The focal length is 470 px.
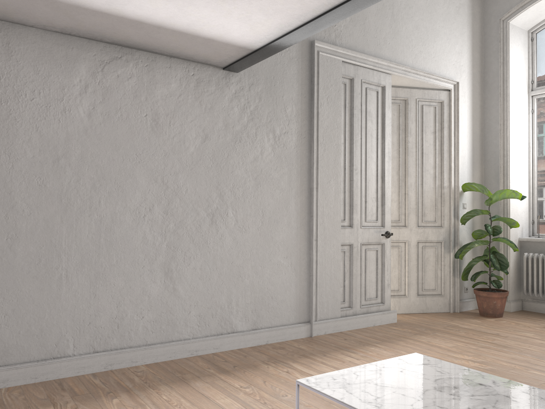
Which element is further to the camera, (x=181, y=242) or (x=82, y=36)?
(x=181, y=242)

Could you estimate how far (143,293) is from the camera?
12.2 ft

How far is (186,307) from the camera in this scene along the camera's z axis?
154 inches

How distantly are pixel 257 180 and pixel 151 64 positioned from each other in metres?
1.34

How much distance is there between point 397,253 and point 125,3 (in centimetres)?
422

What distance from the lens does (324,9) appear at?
9.74 ft

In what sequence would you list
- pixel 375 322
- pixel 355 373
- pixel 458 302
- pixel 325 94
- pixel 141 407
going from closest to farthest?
pixel 355 373, pixel 141 407, pixel 325 94, pixel 375 322, pixel 458 302

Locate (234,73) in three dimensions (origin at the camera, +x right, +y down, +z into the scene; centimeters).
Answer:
(-34, -120, 421)

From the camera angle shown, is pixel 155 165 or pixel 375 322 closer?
pixel 155 165

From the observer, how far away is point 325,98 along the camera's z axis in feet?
15.8

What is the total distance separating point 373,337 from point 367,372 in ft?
7.94

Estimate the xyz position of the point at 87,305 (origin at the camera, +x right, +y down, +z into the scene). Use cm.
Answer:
(-136, 71, 347)

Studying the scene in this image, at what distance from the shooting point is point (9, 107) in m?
3.21

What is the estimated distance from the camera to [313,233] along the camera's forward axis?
4.63 m

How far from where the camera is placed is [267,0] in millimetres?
2862

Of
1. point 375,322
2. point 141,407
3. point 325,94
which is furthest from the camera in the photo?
point 375,322

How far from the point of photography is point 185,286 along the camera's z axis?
391cm

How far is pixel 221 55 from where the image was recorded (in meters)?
3.81

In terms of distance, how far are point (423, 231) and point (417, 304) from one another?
907 millimetres

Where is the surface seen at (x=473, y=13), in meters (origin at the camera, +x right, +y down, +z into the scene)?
(2.68, -2.60, 6.30)

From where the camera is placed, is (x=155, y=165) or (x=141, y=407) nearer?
(x=141, y=407)

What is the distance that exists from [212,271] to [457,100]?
3975mm

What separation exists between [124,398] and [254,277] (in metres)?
1.63
